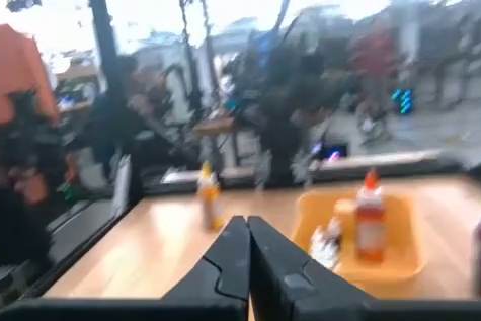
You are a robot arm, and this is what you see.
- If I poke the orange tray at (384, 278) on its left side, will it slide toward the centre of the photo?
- no
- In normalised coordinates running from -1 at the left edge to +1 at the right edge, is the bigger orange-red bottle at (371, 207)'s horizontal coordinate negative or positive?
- positive
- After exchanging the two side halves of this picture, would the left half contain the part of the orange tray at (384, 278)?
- yes
